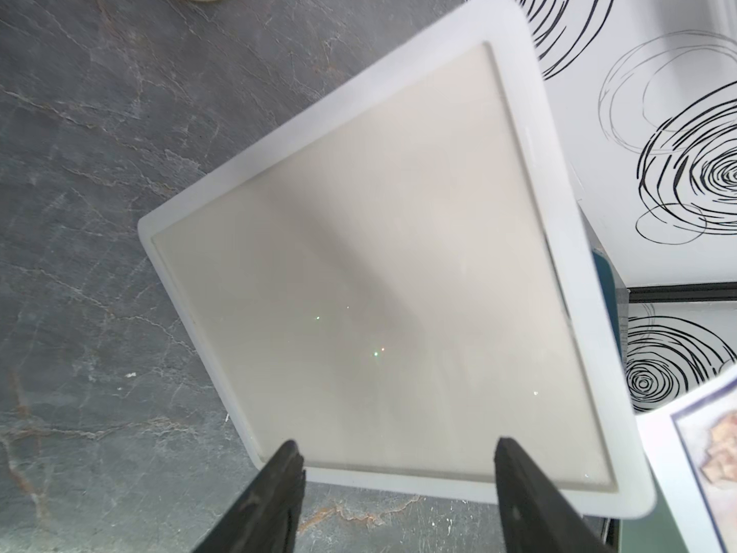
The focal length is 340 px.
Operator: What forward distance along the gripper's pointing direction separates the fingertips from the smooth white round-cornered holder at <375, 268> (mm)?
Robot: 58 millimeters
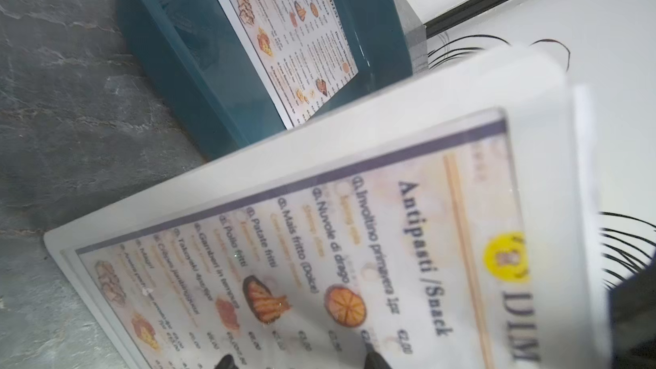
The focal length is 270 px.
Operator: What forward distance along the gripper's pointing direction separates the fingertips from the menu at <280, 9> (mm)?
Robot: 293 millimeters
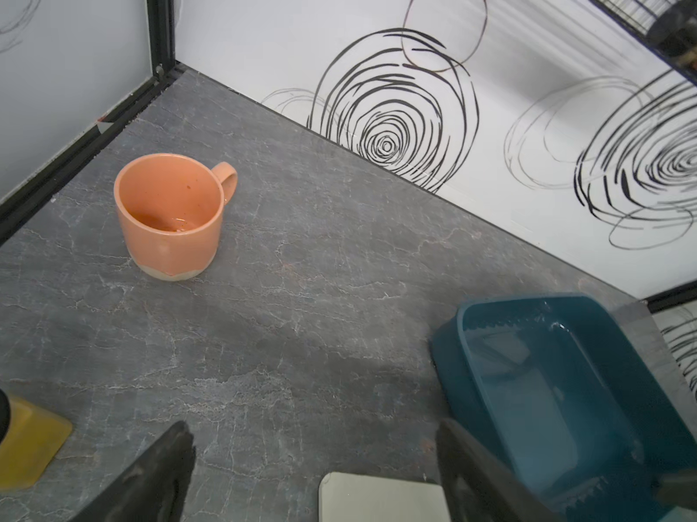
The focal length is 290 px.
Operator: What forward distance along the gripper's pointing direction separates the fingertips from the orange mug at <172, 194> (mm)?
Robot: 243 millimeters
